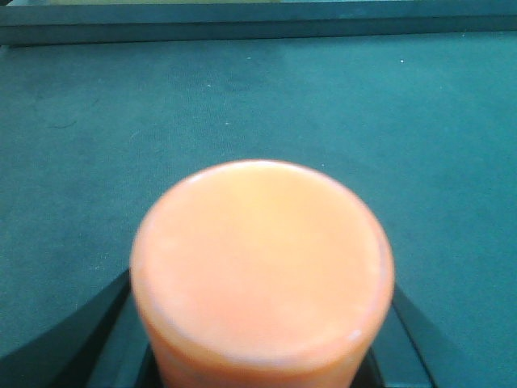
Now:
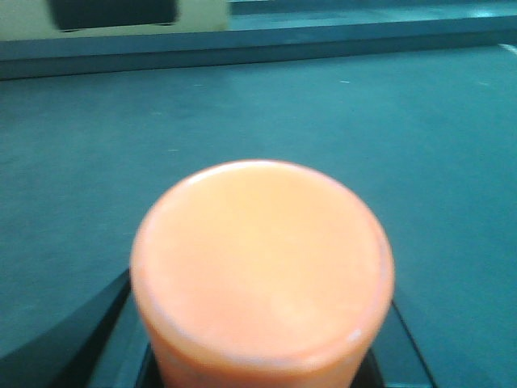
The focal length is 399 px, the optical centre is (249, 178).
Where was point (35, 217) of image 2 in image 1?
[92, 182]
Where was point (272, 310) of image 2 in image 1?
moved
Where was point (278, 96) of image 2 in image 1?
[331, 73]
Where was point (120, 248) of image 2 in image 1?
hidden
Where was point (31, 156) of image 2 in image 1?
[87, 122]
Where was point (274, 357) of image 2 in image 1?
moved
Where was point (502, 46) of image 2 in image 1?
out of view
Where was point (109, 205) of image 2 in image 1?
[163, 175]
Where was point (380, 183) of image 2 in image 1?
[441, 169]
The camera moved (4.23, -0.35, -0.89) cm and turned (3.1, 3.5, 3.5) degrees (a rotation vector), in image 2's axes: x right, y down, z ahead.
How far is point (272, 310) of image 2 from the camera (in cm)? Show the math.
Match in image 1: it moved, so can't triangulate
Estimated depth ≈ 7.1 cm
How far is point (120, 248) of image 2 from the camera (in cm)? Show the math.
Match in image 1: hidden, so can't triangulate
Estimated depth ≈ 50.6 cm
